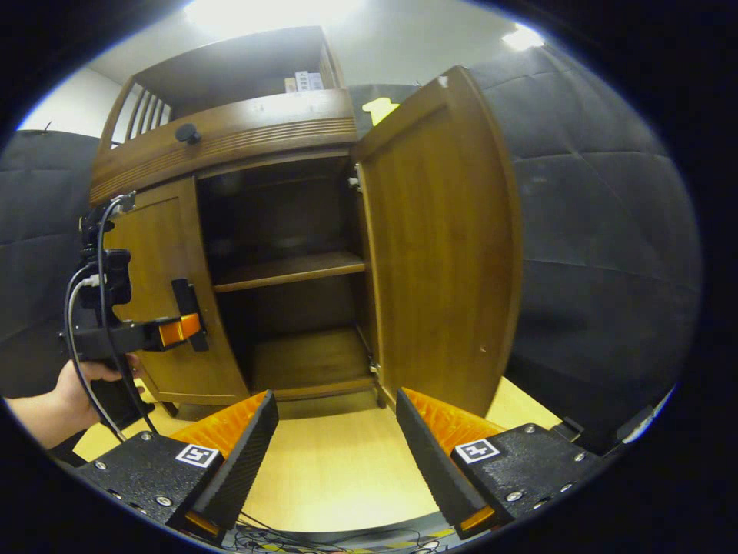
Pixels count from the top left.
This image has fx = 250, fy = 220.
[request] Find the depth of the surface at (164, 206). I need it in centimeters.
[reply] 28.7
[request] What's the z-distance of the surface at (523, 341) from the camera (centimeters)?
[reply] 67.8
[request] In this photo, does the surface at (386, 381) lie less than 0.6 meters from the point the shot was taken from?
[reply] Yes.
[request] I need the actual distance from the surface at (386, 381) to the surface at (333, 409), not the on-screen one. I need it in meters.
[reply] 0.190
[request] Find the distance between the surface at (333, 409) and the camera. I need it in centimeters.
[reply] 49.7
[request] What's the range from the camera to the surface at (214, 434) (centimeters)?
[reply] 7.4
